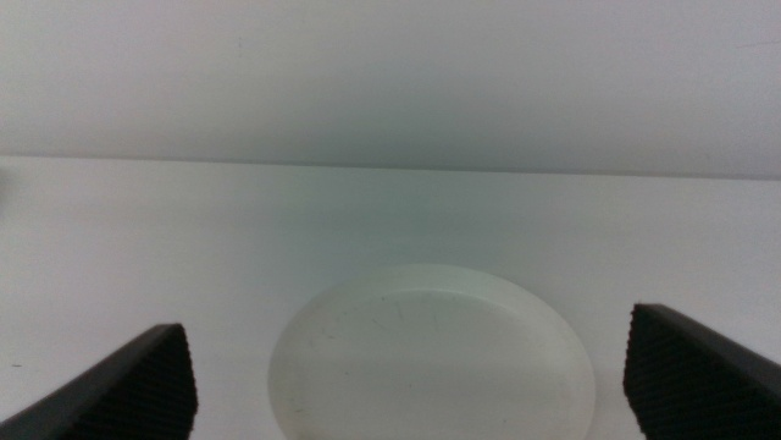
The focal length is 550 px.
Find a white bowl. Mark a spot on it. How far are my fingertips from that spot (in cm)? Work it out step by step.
Where the fingertips would meet: at (421, 366), depth ≈ 11.9 cm
White bowl: at (430, 356), depth ≈ 34.8 cm
Forward = object depth - fingertip depth = 34.8 - 11.9 = 22.9 cm
Right of the fingertips ≈ 1.8 cm
Down from the fingertips ≈ 5.5 cm
Distance = √(forward² + right² + down²) = √(22.9² + 1.8² + 5.5²) = 23.6 cm
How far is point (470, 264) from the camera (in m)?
0.442
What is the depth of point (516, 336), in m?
0.367
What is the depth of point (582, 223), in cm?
49.7
